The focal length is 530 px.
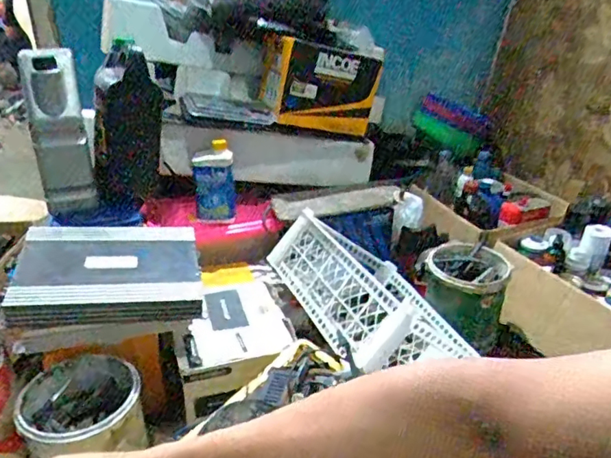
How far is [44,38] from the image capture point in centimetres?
138.2

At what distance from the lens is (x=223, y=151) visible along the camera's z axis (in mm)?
1213

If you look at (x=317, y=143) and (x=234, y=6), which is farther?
(x=317, y=143)

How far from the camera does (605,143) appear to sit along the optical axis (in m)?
1.462

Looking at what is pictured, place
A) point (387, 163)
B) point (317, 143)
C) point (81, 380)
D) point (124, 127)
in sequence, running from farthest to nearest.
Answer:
point (387, 163)
point (317, 143)
point (124, 127)
point (81, 380)

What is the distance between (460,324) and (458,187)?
634 millimetres

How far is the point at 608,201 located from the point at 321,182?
0.785 m

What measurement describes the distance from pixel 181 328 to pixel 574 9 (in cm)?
120.0

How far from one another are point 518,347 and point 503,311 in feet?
0.307

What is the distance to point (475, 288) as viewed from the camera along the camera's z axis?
1.161 meters

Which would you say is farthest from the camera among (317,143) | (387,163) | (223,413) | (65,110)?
(387,163)

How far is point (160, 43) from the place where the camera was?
132.9 cm

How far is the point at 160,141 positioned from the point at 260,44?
1.093 ft

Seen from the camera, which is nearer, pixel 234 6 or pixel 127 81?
pixel 127 81

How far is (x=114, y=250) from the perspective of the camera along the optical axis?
95.1cm

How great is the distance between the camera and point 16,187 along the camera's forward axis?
232.3 centimetres

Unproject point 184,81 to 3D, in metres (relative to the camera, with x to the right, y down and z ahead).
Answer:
(-0.297, -0.360, 1.297)

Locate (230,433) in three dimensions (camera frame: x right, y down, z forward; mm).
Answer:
(-56, 151, 392)

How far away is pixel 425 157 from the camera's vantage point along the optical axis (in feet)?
5.326

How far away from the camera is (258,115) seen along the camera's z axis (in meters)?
1.272

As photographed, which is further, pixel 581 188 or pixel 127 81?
pixel 581 188

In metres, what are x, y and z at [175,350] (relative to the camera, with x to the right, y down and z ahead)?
(-0.224, 0.210, 0.914)

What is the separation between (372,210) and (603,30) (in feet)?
3.140
